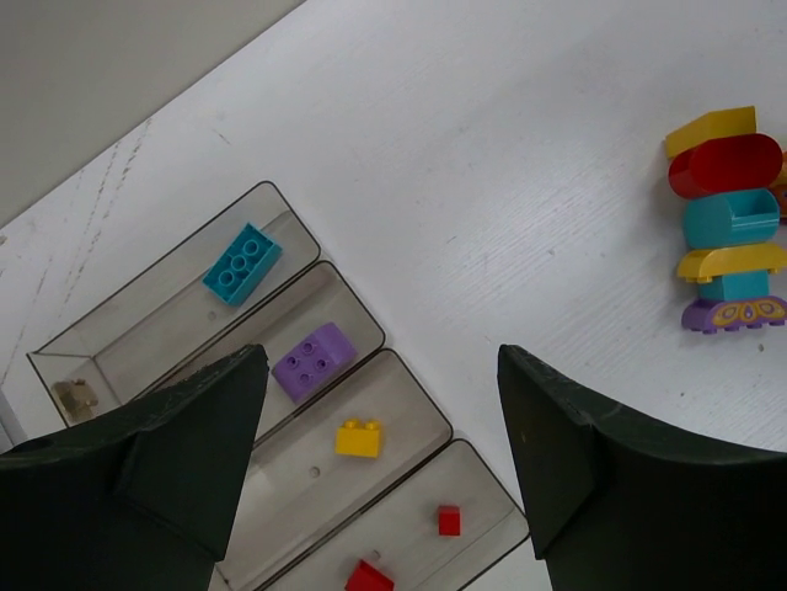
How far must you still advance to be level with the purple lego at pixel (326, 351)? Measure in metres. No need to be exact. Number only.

0.11

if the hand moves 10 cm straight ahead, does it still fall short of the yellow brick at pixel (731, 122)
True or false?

true

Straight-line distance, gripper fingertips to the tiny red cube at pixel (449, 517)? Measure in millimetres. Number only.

249

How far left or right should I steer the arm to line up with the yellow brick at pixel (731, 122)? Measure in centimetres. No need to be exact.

right by 24

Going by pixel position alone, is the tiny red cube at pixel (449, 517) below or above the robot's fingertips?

below

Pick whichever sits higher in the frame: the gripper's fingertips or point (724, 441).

the gripper's fingertips

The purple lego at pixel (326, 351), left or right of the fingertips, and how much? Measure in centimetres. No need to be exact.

left by 5

